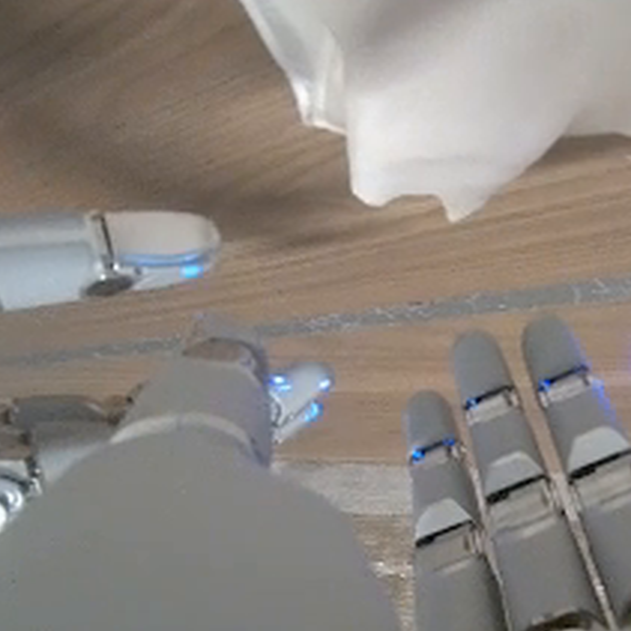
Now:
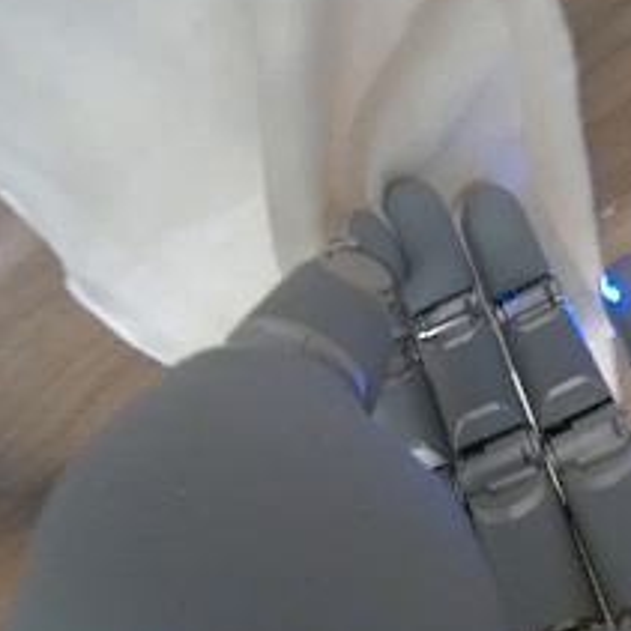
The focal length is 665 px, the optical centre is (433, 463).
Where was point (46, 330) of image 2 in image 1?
out of view
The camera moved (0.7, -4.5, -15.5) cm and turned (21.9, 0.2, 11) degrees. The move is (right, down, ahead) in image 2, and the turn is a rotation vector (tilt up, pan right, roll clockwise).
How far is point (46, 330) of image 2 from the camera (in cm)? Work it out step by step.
In image 1: out of view, so can't triangulate
Estimated depth ≈ 31.2 cm
